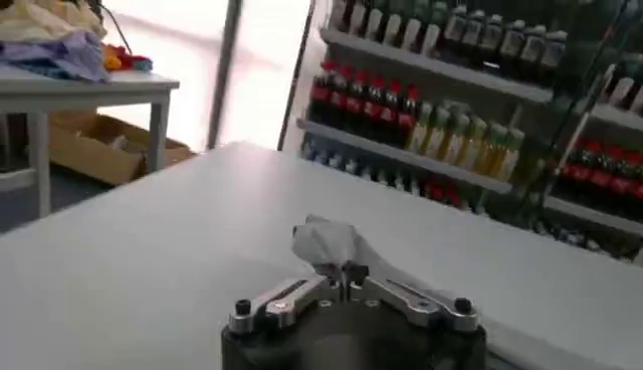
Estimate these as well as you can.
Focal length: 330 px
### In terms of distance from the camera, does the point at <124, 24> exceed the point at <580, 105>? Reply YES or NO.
YES.

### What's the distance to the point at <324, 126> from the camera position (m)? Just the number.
1.33

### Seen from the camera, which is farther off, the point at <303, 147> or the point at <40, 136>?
point at <303, 147>

